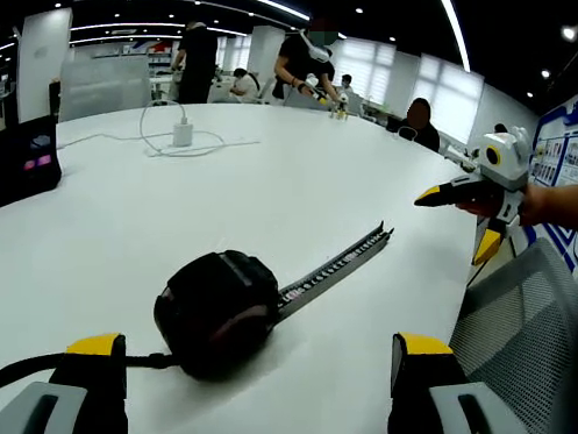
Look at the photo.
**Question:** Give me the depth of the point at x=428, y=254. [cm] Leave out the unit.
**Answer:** 36.1

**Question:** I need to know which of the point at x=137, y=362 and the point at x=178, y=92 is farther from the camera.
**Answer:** point at x=178, y=92

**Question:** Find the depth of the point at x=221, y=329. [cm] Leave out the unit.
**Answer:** 12.4

